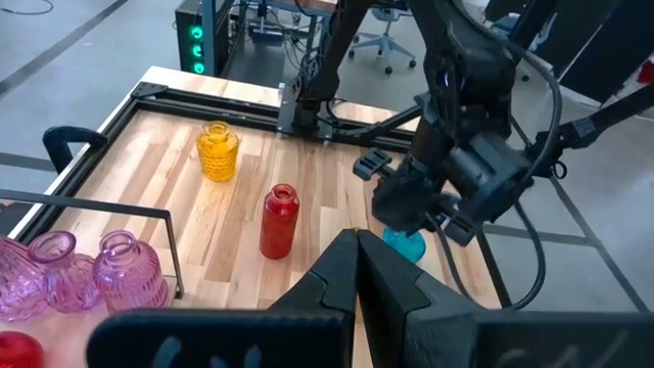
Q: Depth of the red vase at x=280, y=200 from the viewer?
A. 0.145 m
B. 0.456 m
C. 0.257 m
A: B.
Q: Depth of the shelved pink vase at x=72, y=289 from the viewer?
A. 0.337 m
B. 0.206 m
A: A.
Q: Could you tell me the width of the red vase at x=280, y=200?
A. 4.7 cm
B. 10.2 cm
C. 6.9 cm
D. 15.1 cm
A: A.
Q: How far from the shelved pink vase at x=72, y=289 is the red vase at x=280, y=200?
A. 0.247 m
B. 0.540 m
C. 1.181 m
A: A.
